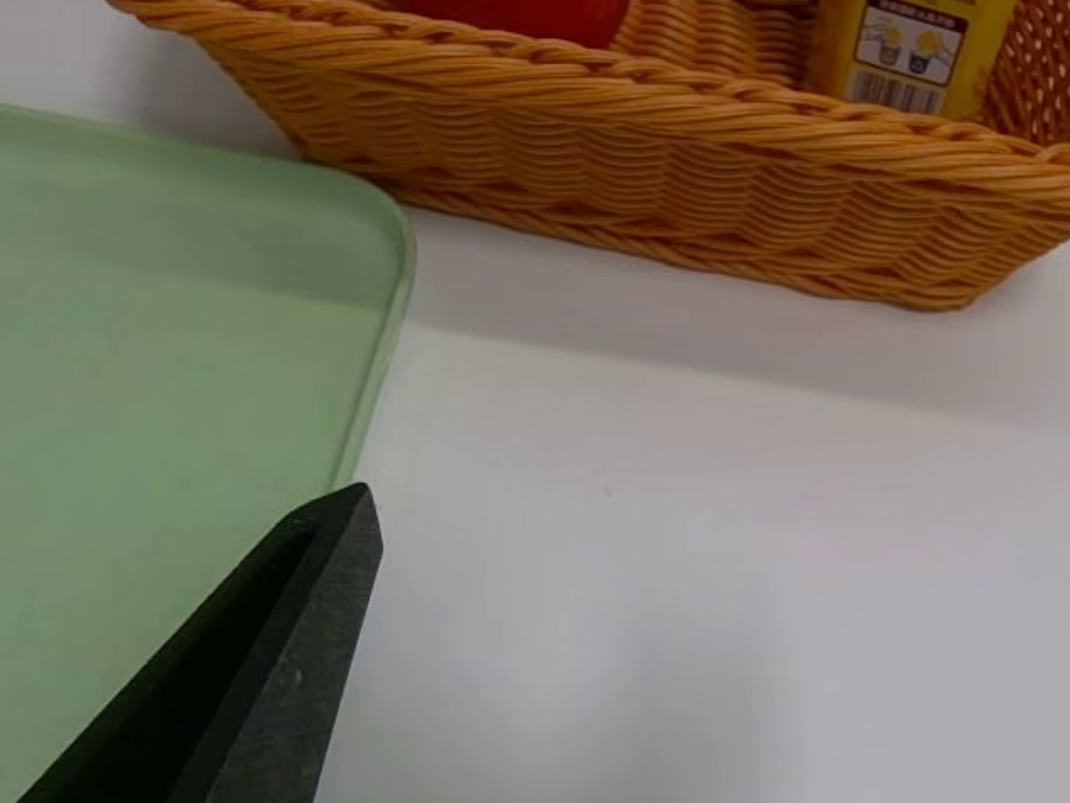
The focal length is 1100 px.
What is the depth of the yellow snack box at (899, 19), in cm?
34.3
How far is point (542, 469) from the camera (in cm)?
30.7
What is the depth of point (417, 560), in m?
0.288
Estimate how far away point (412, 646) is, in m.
0.276
